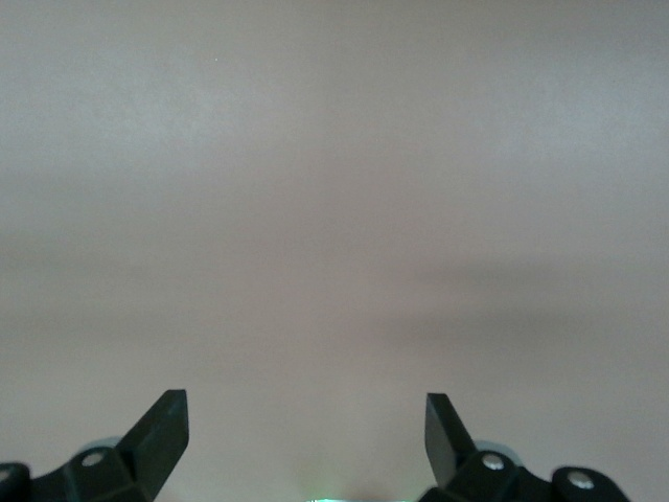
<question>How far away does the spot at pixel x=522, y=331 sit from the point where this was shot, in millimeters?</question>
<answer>approx. 604mm</answer>
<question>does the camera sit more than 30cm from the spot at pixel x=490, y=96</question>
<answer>yes</answer>
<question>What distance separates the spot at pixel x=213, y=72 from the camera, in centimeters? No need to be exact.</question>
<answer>approx. 53cm</answer>
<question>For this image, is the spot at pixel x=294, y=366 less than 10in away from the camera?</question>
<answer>no</answer>
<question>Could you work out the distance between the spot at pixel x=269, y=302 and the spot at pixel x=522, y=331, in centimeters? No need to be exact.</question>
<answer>approx. 38cm</answer>
